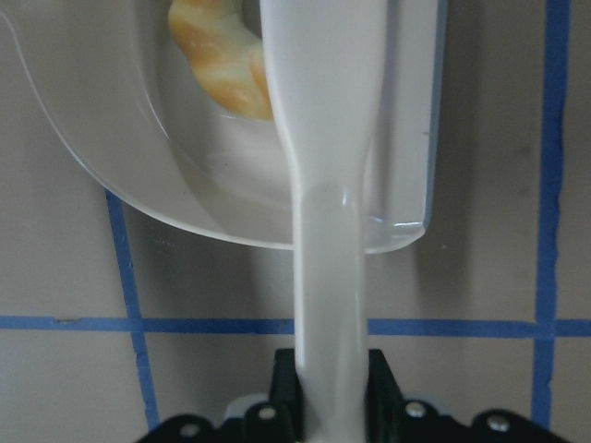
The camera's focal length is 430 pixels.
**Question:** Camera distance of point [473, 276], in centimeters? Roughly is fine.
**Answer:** 22 centimeters

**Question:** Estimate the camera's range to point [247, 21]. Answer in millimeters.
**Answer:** 193 millimeters

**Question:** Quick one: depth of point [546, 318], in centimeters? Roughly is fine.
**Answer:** 22 centimeters

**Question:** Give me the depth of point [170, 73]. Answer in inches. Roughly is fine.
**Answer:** 9 inches

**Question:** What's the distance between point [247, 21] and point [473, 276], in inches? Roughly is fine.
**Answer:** 7 inches

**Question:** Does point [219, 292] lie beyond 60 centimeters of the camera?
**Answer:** no

